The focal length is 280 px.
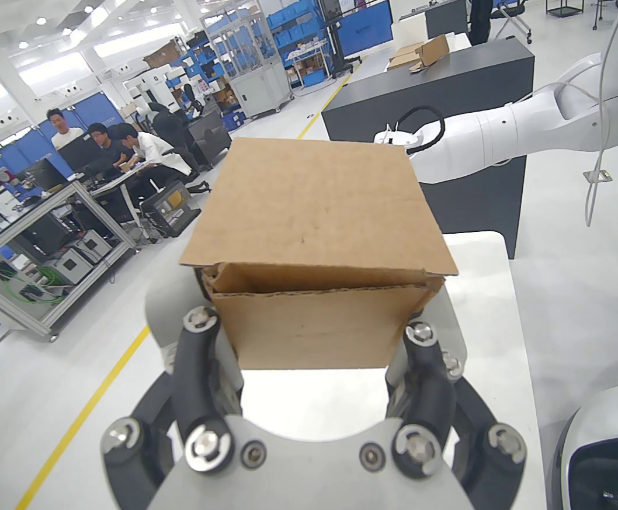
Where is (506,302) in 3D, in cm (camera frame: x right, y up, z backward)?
(37.8, -9.0, -51.6)

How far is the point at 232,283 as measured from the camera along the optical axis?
0.088 metres

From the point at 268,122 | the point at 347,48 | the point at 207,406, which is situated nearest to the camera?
the point at 207,406

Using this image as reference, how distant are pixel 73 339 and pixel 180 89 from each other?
453.4 cm

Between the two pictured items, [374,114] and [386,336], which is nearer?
[386,336]

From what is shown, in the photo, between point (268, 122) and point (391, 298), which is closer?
point (391, 298)

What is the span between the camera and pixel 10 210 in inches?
100.99

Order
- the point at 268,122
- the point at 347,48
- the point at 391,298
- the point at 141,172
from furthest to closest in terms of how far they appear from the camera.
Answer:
the point at 347,48
the point at 268,122
the point at 141,172
the point at 391,298

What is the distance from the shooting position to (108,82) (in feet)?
18.824

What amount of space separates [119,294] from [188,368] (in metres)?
3.090

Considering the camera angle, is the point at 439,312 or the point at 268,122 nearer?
the point at 439,312

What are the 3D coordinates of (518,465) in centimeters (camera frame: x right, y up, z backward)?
(5.2, -5.2, -6.3)

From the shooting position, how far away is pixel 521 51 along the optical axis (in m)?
0.880

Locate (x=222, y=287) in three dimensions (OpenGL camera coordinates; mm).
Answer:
(-27, -10, -88)

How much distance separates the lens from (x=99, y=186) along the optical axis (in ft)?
9.265

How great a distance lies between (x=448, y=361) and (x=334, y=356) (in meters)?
0.051

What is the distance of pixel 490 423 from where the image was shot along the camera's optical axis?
2.91 inches

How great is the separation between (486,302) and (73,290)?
3.339 m

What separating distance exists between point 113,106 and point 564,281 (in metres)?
7.229

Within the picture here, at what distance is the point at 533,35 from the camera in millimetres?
4035

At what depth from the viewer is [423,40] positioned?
2.036m

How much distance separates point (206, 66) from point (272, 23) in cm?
178.1

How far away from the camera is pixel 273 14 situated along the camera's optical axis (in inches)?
234.31
